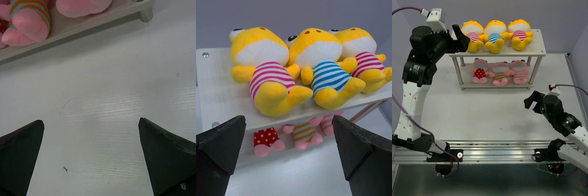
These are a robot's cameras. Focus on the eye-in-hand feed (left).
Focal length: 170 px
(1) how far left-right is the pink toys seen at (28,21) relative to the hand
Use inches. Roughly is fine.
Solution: Roughly 4 in to the left for the pink toys seen at (28,21).
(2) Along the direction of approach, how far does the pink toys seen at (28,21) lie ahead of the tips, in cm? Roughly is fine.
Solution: Around 19 cm to go.
